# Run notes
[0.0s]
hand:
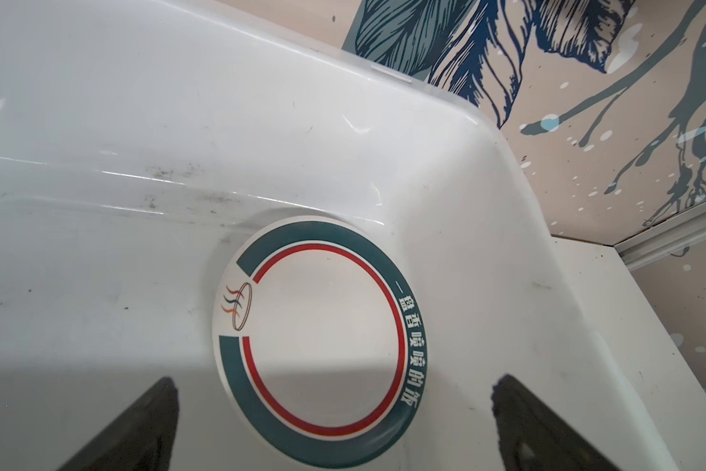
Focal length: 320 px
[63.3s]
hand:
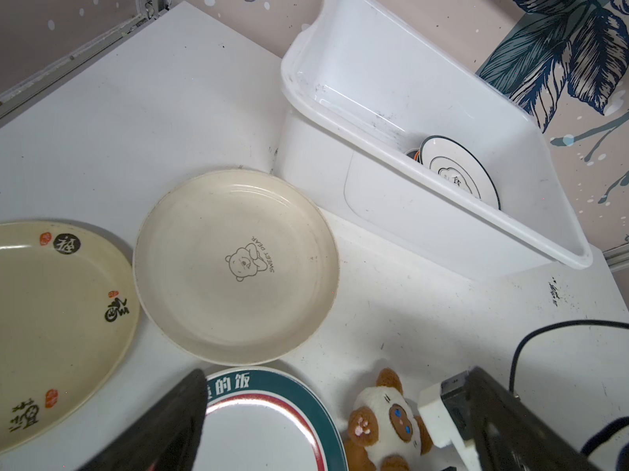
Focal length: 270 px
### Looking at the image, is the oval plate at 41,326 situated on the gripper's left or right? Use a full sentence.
The oval plate at 41,326 is positioned to the gripper's left.

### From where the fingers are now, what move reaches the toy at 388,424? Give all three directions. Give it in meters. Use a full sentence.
To touch the toy at 388,424, the robot must shift its gripper 0.050 m right, 0.170 m down and 0.080 m forward.

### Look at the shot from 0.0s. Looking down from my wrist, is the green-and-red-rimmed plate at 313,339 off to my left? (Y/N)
Y.

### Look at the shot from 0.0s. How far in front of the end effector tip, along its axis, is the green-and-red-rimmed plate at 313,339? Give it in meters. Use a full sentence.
The approach-axis offset between the TCP and the green-and-red-rimmed plate at 313,339 is 0.123 m.

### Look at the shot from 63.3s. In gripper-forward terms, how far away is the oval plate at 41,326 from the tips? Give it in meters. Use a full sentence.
In the gripper's forward direction, the gap from the tips to the oval plate at 41,326 measures 0.088 m.

